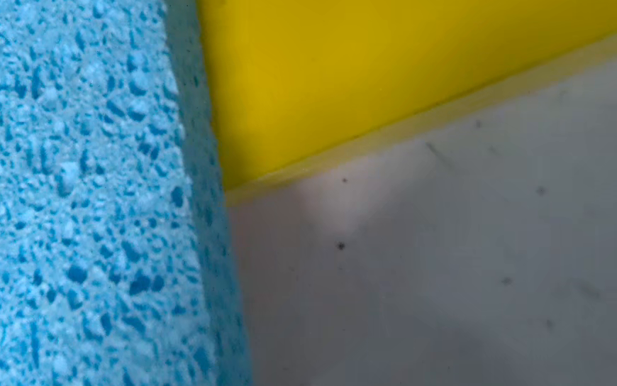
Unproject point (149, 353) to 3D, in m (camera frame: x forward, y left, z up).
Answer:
(0.078, 0.027, -0.026)

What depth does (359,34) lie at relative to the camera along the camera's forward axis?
0.316 feet

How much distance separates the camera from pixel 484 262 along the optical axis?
9.9 centimetres

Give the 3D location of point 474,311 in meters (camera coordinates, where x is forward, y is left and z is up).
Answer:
(0.099, -0.027, -0.020)

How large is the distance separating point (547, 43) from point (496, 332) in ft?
0.151

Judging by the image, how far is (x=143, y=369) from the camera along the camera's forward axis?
0.257 feet

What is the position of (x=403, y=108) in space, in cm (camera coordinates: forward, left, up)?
(9.3, -1.6, 1.4)

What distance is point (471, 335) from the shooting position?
9.8 centimetres

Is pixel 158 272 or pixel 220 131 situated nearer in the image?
pixel 158 272

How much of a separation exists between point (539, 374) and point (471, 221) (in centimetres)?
2.5

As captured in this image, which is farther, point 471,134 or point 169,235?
point 471,134

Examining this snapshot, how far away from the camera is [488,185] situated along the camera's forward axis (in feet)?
0.328

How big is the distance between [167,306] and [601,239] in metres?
0.072

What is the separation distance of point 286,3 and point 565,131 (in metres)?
0.054

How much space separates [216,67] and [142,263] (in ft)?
0.148

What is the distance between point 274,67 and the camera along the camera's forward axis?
0.100 meters

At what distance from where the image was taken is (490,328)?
3.84 inches

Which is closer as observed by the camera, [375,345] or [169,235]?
[169,235]

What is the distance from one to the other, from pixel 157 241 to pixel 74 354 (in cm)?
2.6

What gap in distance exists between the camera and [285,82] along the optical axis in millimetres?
100

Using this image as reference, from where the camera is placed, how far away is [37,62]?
0.313 ft
